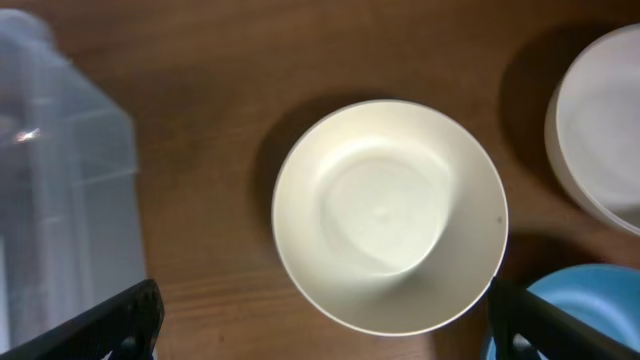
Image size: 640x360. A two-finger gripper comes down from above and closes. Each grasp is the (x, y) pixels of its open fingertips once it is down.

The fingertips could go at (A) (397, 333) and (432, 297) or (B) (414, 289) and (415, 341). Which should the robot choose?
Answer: B

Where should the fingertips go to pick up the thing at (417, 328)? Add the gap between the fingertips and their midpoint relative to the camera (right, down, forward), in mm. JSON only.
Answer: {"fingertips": [[349, 94], [362, 172]], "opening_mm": 82, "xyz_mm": [38, -46, 321]}

